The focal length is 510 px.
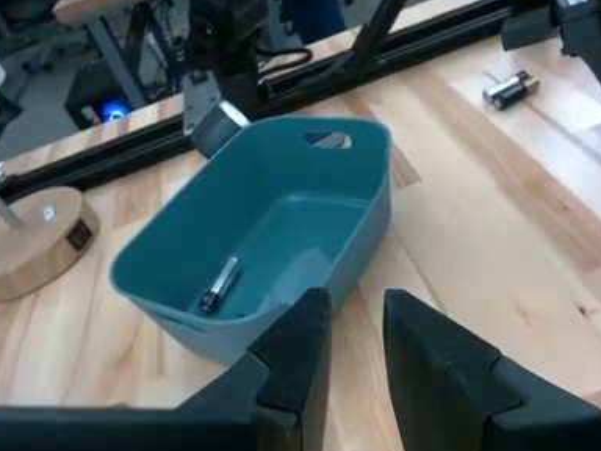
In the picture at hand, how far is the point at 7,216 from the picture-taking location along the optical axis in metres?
0.514

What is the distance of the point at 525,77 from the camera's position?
484 millimetres

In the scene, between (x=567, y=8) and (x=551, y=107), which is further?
(x=551, y=107)

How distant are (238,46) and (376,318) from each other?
0.365 metres

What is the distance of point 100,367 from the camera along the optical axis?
0.391 metres

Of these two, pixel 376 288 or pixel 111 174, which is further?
pixel 111 174

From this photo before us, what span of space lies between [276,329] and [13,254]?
1.628ft

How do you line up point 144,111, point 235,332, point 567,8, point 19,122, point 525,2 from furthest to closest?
point 19,122
point 144,111
point 525,2
point 567,8
point 235,332

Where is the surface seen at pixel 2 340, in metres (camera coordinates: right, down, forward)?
(-0.263, 0.102, 0.451)

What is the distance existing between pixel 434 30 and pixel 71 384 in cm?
55.3

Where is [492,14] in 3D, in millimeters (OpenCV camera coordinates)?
(233, -255, 604)

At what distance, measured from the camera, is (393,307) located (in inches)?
3.66

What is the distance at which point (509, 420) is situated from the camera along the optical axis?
0.054 metres

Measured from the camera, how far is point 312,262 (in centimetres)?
40.3

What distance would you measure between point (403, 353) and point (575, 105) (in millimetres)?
453

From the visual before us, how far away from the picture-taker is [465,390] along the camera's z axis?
6.2 cm

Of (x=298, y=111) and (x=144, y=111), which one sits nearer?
(x=298, y=111)

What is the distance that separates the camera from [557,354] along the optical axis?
0.938 feet

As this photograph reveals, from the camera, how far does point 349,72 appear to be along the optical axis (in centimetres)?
59.3

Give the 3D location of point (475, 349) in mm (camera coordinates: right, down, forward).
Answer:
(25, 18, 73)

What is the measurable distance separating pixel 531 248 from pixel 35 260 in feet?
1.422

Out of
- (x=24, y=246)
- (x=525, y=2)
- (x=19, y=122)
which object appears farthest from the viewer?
(x=19, y=122)

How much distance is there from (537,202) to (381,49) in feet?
1.052
